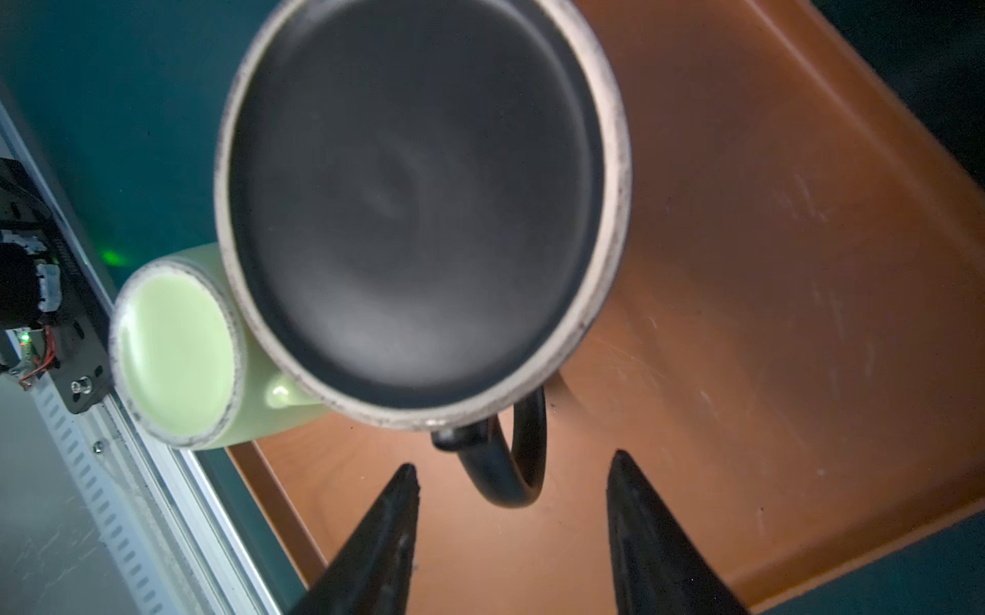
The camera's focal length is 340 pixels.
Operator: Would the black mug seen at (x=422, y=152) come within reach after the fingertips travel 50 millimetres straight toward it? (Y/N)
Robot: N
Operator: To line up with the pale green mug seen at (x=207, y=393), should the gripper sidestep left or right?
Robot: left
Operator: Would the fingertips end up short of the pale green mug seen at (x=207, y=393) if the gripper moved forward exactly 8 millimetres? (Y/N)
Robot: Y
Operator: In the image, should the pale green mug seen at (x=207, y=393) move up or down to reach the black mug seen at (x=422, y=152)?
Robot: up
